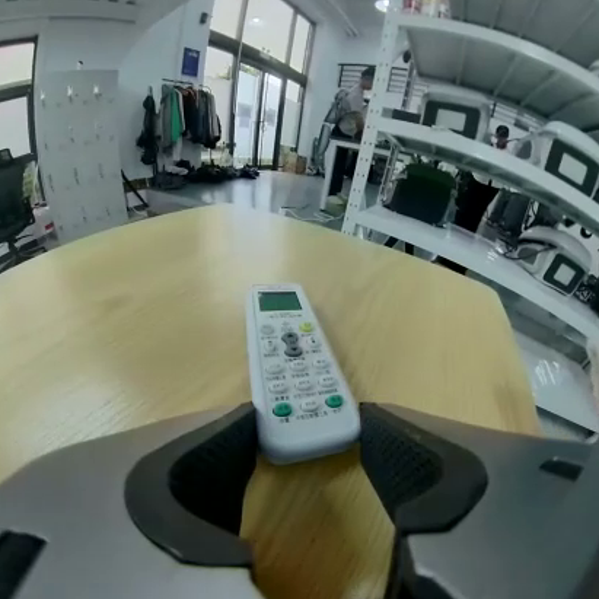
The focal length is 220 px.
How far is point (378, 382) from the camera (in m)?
0.14
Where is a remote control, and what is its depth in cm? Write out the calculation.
Pixel: (295, 360)
Opposite edges: (251, 377), (339, 366)
Span in pixels = √((339 - 251)² + (377 - 366)²) = 89 px
True span ≈ 4.3 cm
Depth = focal length · true span / span in pixels = 220 · 4.3 / 89 = 10.6 cm
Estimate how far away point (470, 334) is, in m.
0.19
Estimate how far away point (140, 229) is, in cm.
30.5
